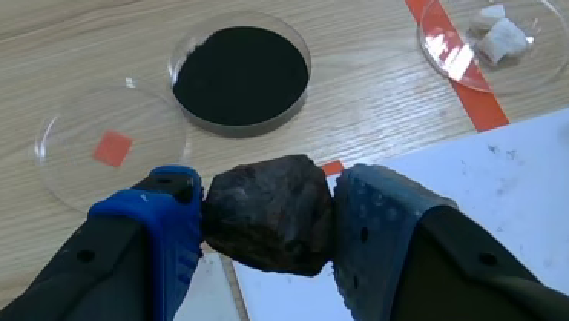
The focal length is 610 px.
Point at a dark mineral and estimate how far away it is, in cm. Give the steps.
Location: (267, 212)
Opposite edges: (203, 215), (333, 215)
Span in pixels = 333 - 203 = 130 px
Actual span: about 3.2 cm
Depth = focal length * actual span / span in pixels = 610 * 3.2 / 130 = 15.0 cm
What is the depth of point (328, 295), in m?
0.32
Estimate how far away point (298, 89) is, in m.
0.37
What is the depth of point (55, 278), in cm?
9.8
